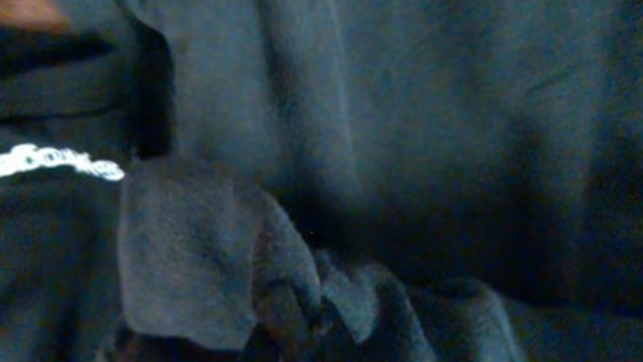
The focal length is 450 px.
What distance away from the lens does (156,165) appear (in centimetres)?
11.7

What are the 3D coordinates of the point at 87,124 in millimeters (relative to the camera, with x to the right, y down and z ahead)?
(-77, -19, 143)

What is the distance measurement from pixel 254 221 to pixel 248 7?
0.249 feet

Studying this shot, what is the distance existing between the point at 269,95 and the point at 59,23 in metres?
0.074

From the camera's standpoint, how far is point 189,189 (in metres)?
0.115

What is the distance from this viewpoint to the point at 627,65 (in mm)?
165

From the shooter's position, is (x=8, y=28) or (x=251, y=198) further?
(x=8, y=28)

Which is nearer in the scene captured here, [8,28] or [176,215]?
[176,215]

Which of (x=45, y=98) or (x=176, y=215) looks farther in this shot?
(x=45, y=98)

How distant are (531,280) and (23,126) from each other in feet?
0.632

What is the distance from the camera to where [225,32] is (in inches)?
5.71

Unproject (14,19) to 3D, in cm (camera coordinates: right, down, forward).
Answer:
(-10.2, -5.3, 14.1)

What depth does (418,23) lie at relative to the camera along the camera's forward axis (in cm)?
15.7

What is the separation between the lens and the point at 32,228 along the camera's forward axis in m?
0.147

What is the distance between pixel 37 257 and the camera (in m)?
0.149

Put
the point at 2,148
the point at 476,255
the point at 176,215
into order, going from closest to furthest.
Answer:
the point at 176,215 → the point at 2,148 → the point at 476,255

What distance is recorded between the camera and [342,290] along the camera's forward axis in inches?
4.50

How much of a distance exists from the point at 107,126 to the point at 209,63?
39 mm

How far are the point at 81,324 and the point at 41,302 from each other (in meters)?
0.015

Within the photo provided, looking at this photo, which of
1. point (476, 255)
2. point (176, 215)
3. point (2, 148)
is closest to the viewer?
point (176, 215)

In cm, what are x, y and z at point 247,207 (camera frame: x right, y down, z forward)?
(-1.9, 0.7, 11.4)

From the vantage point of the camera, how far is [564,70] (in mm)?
160
